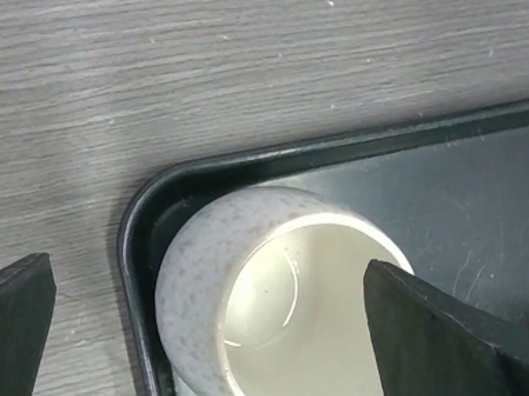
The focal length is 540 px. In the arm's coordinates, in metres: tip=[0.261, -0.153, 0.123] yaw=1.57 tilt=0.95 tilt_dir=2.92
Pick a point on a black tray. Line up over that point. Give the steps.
Black tray: at (517, 204)
Spot straight below the gripper: (160, 254)
Error right in the picture ~ 0.216 m
Error up in the picture ~ 0.025 m
Picture right, in the arm's axes = (cos(yaw), sin(yaw)) = (cos(1.57), sin(1.57)) = (0.001, 1.000)
Picture up, in the arm's axes = (-sin(yaw), cos(yaw)) = (-1.000, 0.001)
Move = error right * picture right + error up * picture up = 0.216 * (0.001, 1.000) + 0.025 * (-1.000, 0.001) = (-0.025, 0.216) m
New position = tip + move = (0.261, -0.153) + (-0.025, 0.216) = (0.236, 0.063) m
Distance to move = sqrt((-0.025)**2 + 0.216**2) = 0.217 m
Lined up already (within 0.02 m)? 0.217 >= 0.02, so no
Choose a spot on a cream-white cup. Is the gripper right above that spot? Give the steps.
Cream-white cup: at (263, 327)
Spot straight below the gripper: (160, 254)
Error right in the picture ~ 0.057 m
Error up in the picture ~ -0.038 m
Picture right, in the arm's axes = (cos(yaw), sin(yaw)) = (cos(1.57), sin(1.57)) = (0.001, 1.000)
Picture up, in the arm's axes = (-sin(yaw), cos(yaw)) = (-1.000, 0.001)
Move = error right * picture right + error up * picture up = 0.057 * (0.001, 1.000) + (-0.038) * (-1.000, 0.001) = (0.038, 0.057) m
New position = tip + move = (0.261, -0.153) + (0.038, 0.057) = (0.299, -0.096) m
Distance to move = sqrt(0.038**2 + 0.057**2) = 0.069 m
Lined up (within 0.02 m)? 0.069 >= 0.02, so no
